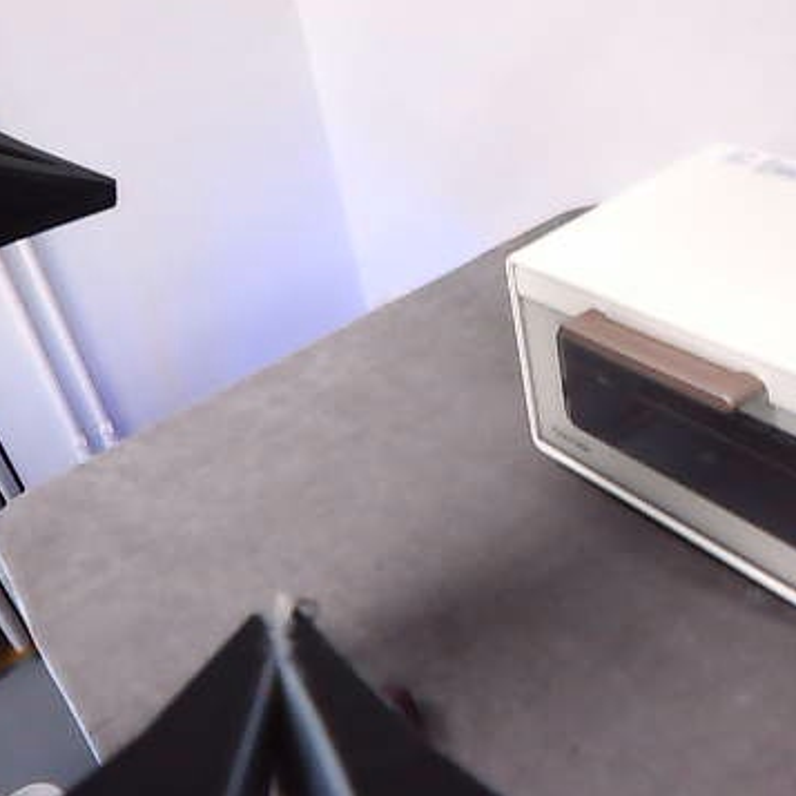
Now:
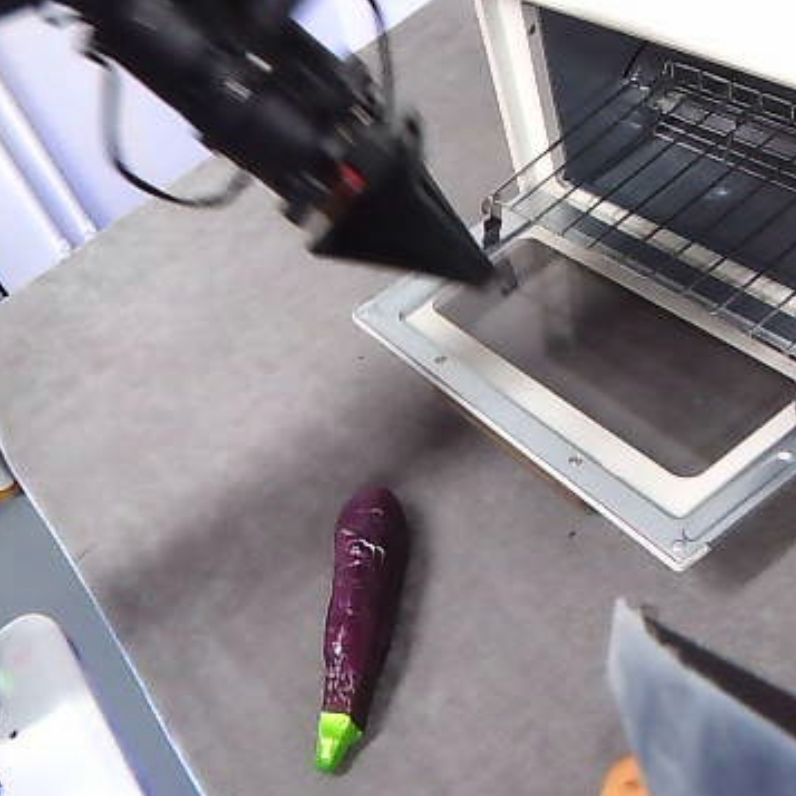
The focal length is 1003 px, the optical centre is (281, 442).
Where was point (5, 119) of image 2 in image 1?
[49, 324]
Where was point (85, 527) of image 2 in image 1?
[103, 702]
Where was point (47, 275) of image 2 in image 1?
[86, 465]
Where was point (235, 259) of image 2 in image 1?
[265, 468]
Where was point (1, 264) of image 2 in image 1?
[19, 453]
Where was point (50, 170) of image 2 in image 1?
[81, 373]
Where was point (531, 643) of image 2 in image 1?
out of view
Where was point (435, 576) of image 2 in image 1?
hidden
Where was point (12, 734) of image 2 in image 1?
out of view
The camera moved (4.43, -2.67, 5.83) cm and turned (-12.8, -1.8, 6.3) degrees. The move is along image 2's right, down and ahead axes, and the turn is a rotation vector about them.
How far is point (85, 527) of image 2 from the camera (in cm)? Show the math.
Match in image 1: (103, 702)
Lens distortion: small
Without the rotation = (103, 702) rotated by (12.8, 1.8, -6.3) degrees = (157, 487)
Shift in x = 157 - 85 = 72 px
Pixels from centre = 157 - 281 = -124 px
Depth = (focal length * move right - pixels from centre * move ahead) / shift = (1003 * 4.43 - (-124) * 5.83) / 72 = (4443.29 - (-722.92)) / 72 = 5166.21 / 72 = 71.8 cm
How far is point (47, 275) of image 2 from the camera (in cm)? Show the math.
Match in image 1: (86, 465)
Lens distortion: small
Without the rotation = (86, 465) rotated by (12.8, 1.8, -6.3) degrees = (107, 259)
Shift in x = 107 - 47 = 60 px
Pixels from centre = 107 - 281 = -174 px
Depth = (focal length * move right - pixels from centre * move ahead) / shift = (1003 * 4.43 - (-174) * 5.83) / 60 = (4443.29 - (-1014.42)) / 60 = 5457.71 / 60 = 91.0 cm
